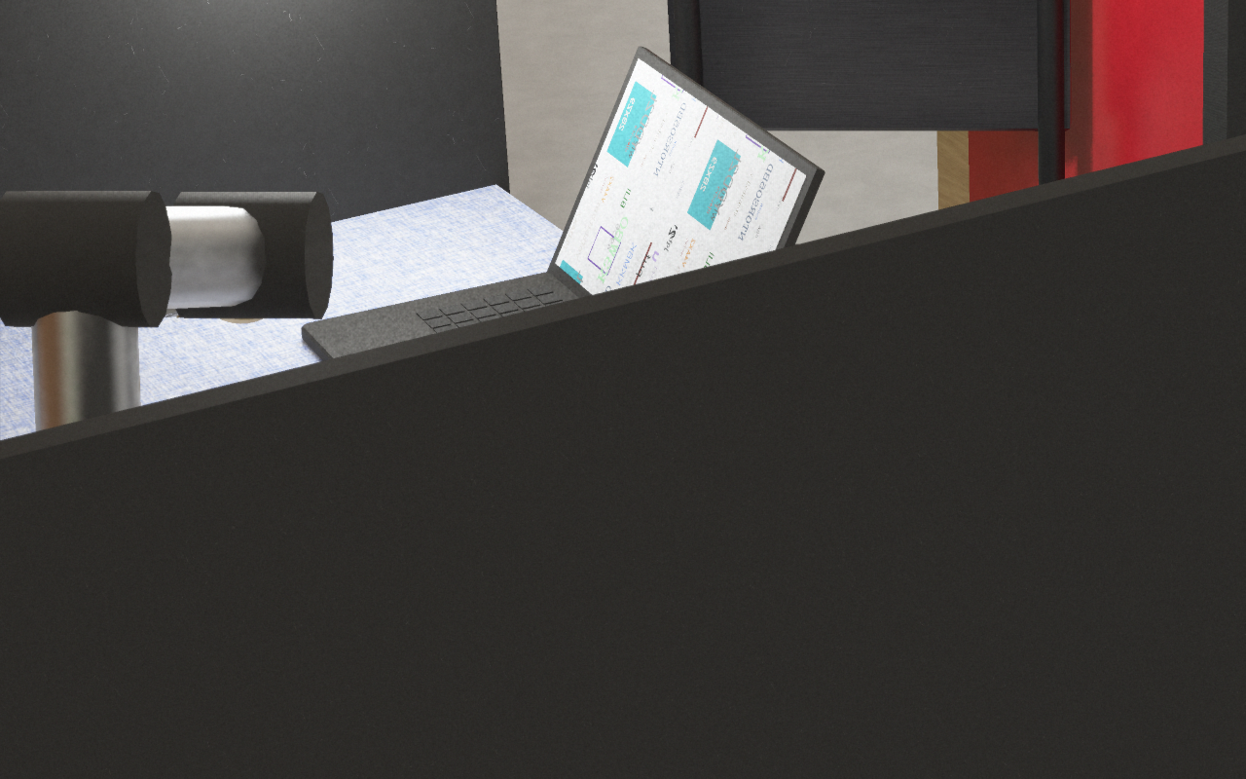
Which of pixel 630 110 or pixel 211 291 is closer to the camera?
pixel 211 291

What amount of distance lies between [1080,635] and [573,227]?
1.036 m

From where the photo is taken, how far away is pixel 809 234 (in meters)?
5.334

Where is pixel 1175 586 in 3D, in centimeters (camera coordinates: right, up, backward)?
(30.7, -10.9, -209.7)

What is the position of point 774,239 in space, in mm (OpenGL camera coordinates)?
(111, 110, -2770)

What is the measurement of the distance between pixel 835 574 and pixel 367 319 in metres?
1.058

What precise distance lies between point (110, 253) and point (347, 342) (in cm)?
62.1

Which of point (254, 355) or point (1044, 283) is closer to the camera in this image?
point (1044, 283)

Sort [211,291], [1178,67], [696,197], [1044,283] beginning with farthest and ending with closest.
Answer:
[1178,67]
[696,197]
[211,291]
[1044,283]

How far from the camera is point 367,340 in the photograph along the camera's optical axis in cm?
294.6

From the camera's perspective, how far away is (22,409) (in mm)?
2890

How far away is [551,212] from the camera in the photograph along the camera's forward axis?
546.4 centimetres

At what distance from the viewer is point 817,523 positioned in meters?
1.967

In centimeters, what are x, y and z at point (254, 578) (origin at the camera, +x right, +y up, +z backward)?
(-17.8, -9.1, -182.3)

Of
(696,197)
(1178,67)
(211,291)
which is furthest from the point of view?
(1178,67)

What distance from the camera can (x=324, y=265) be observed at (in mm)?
2565

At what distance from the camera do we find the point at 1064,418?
2.019 m

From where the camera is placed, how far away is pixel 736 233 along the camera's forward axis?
110.94 inches

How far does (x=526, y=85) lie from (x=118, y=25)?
2.931 metres

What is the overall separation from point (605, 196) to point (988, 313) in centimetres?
105.7

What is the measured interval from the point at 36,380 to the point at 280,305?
0.685 ft

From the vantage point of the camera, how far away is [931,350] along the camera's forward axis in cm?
196.2

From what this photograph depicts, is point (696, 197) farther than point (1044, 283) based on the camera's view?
Yes
